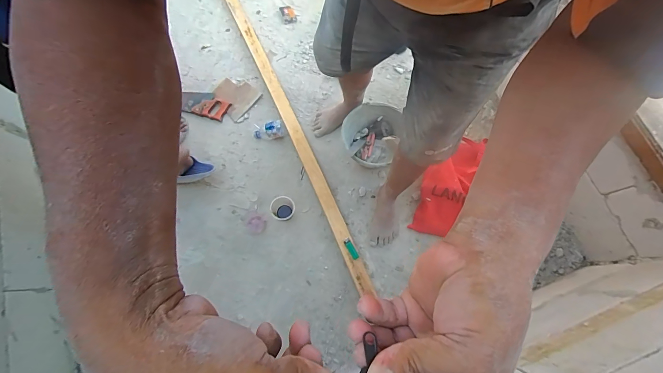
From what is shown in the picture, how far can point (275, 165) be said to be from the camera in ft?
4.169

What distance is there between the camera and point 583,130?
0.227 m

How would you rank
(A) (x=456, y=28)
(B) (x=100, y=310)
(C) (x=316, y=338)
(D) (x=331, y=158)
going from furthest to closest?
(D) (x=331, y=158)
(C) (x=316, y=338)
(A) (x=456, y=28)
(B) (x=100, y=310)

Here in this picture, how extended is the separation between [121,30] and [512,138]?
287 mm

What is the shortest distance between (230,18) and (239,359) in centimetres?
164.2

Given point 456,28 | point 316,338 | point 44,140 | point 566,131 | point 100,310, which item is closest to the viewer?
point 100,310

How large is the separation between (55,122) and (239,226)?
3.441 feet

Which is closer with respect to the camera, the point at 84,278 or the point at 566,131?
the point at 84,278

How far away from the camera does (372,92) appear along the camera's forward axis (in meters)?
1.375

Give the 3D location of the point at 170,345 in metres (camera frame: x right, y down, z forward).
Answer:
(-0.071, 0.071, 0.137)

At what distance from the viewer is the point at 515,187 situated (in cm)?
21.6

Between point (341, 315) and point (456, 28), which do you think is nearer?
point (456, 28)

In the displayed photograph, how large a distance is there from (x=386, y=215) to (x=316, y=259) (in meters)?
0.314

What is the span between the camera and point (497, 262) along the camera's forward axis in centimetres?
18.2

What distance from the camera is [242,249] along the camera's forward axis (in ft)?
3.818

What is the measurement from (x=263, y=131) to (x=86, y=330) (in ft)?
3.908

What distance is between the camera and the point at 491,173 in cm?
23.4

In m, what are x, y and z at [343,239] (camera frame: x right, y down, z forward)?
(0.044, 0.193, 1.132)

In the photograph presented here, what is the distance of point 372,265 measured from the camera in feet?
3.782

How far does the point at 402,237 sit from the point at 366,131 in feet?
1.445

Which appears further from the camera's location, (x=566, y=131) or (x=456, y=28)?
(x=456, y=28)

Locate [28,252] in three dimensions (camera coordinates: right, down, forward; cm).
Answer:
(-109.8, 23.8, 112.3)

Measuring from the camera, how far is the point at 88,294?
14.0 centimetres
